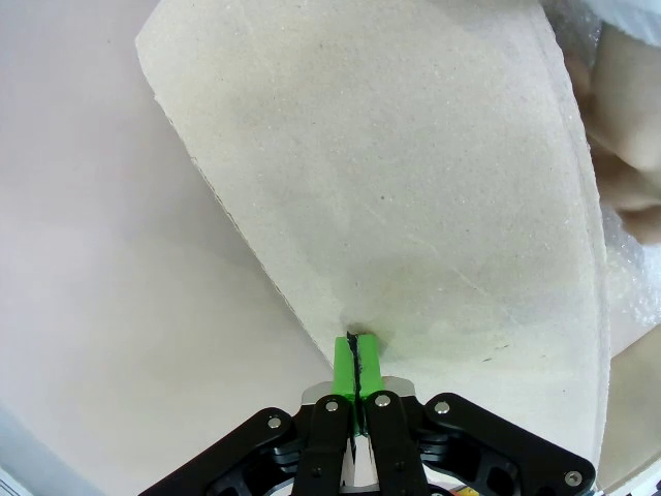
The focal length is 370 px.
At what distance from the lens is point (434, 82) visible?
0.094 meters

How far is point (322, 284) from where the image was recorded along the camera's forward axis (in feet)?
0.489

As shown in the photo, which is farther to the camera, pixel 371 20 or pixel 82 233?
pixel 82 233

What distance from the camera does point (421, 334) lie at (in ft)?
0.478

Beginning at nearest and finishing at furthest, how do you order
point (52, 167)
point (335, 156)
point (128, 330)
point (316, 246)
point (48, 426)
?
1. point (335, 156)
2. point (316, 246)
3. point (52, 167)
4. point (128, 330)
5. point (48, 426)

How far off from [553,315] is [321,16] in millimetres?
129

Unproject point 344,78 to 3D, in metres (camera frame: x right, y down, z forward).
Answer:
(0.002, -0.055, 0.101)

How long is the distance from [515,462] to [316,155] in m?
0.108

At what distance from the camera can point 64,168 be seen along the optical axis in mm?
164

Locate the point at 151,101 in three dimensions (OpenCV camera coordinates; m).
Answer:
(-0.090, -0.079, 0.154)

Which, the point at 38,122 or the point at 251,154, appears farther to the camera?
the point at 38,122

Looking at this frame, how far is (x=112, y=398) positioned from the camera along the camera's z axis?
0.799 ft

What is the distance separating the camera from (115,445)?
0.899 feet

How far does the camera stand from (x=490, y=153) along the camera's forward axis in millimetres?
100

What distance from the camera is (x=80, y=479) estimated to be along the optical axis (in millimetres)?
311

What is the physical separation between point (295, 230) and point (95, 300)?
15.7 centimetres

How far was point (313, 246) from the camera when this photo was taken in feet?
0.460

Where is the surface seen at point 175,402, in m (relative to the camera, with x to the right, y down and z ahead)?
(-0.120, 0.102, 0.246)

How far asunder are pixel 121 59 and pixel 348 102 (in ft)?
0.415

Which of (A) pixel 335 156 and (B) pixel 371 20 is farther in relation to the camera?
(A) pixel 335 156

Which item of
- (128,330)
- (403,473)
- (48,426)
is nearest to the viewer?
(403,473)

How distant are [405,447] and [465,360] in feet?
0.231

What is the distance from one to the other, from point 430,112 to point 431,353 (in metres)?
0.097
